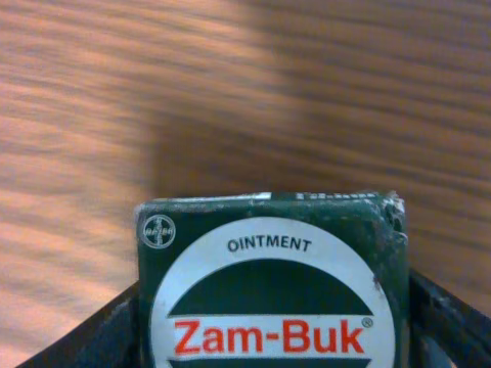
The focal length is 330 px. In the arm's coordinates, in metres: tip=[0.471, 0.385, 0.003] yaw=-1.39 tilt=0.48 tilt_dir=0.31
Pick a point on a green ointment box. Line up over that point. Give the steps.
Green ointment box: at (272, 255)
Going straight down, the gripper lands at: (267, 304)
Error right in the picture ≈ 0.003 m
Error up in the picture ≈ 0.018 m
Picture right, in the arm's axes = (cos(yaw), sin(yaw)) = (cos(-1.39), sin(-1.39)) = (0.180, -0.984)
Picture up, in the arm's axes = (-sin(yaw), cos(yaw)) = (0.984, 0.180)
Move = error right · picture right + error up · picture up = 0.003 · (0.180, -0.984) + 0.018 · (0.984, 0.180) = (0.018, 0.000) m
New position = tip + move = (0.471, 0.385) + (0.018, 0.000) = (0.489, 0.385) m
Length of the move = √(0.018² + 0.000²) = 0.018 m
Already lined up (within 0.02 m)? 0.018 < 0.02, so yes
